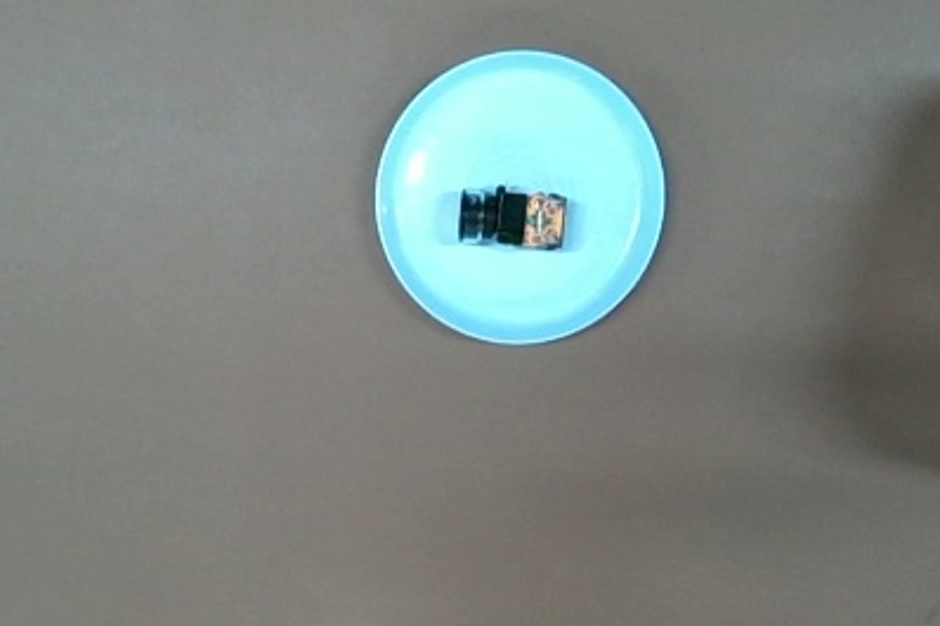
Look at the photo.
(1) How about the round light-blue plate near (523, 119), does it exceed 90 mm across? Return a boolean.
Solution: true
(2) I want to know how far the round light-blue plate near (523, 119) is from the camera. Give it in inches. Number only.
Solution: 23.2
